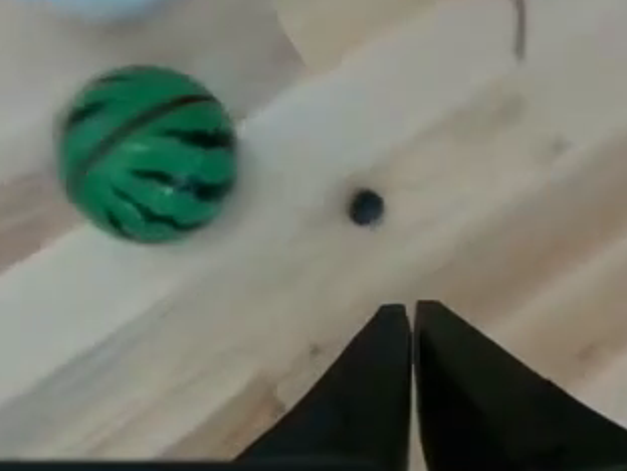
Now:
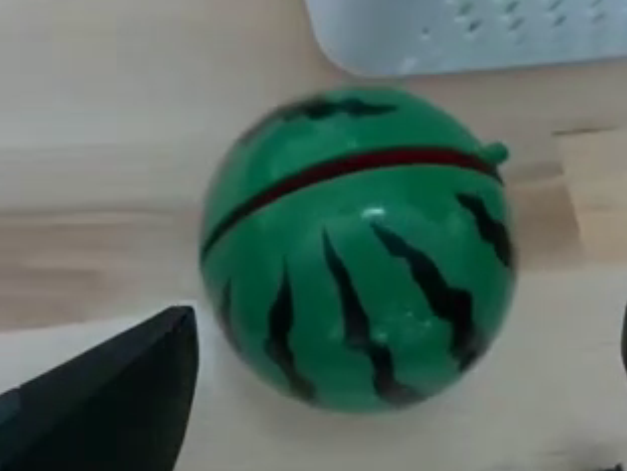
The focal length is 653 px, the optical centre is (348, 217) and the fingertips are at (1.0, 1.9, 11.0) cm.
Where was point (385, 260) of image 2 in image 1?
[141, 182]
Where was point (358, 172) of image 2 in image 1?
[110, 145]
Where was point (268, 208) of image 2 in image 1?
[86, 173]
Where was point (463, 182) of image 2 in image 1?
[165, 122]
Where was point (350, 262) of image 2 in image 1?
[126, 190]
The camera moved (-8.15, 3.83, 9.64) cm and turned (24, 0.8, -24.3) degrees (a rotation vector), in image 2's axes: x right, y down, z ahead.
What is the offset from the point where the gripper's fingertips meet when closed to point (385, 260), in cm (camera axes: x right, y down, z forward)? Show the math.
In image 1: (141, 182)
Lens distortion: small
Without the rotation = (141, 182) rotated by (-24, -0.8, 24.3) degrees = (98, 367)
Shift in x = 98 - 385 = -287 px
Pixels from centre = 98 - 348 = -250 px
Depth = (focal length * move right - pixels from centre * move ahead) / shift = (653 * (-8.15) - (-250) * 9.64) / (-287) = (-5321.95 - (-2410)) / (-287) = -2911.95 / (-287) = 10.1 cm
Right of the camera = (x - centre x) * depth / focal length = (385 - 348) * 10.1 / 653 = 0.6 cm
Down from the camera = (y - centre y) * depth / focal length = (260 - 217) * 10.1 / 653 = 0.7 cm
From the fingertips = (right, down, depth) - fingertips = (0.6, 0.7, 10.1) - (1.0, 1.9, 11.0) = (-0.4, -1.2, -0.9) cm
Between the fingers? maybe
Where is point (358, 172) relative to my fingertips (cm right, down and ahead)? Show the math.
In image 1: (110, 145)
Lens distortion: small
Without the rotation = (110, 145) rotated by (-24, -0.8, 24.3) degrees = (91, 319)
Shift in x = 91 - 358 = -267 px
Pixels from centre = 91 - 348 = -257 px
Depth = (focal length * move right - pixels from centre * move ahead) / shift = (653 * (-8.15) - (-257) * 9.64) / (-267) = (-5321.95 - (-2477.48)) / (-267) = -2844.47 / (-267) = 10.7 cm
Right of the camera = (x - centre x) * depth / focal length = (358 - 348) * 10.7 / 653 = 0.2 cm
Down from the camera = (y - centre y) * depth / focal length = (172 - 217) * 10.7 / 653 = -0.7 cm
From the fingertips = (right, down, depth) - fingertips = (0.2, -0.7, 10.7) - (1.0, 1.9, 11.0) = (-0.8, -2.6, -0.3) cm
Between the fingers? no
